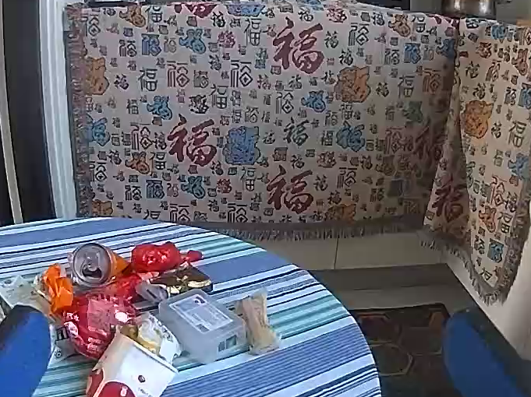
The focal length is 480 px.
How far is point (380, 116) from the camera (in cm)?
110.3
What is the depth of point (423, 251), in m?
1.233
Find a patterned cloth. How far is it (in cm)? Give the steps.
Pixel: (269, 117)
Endpoints: (260, 0), (268, 237)
Size in pixels = √((268 - 260)² + (237 - 0)²) = 237 px
Real size ≈ 57.3 cm
Distance = focal length · real size / size in pixels = 480 · 57.3 / 237 = 116.1 cm
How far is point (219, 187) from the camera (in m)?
1.149
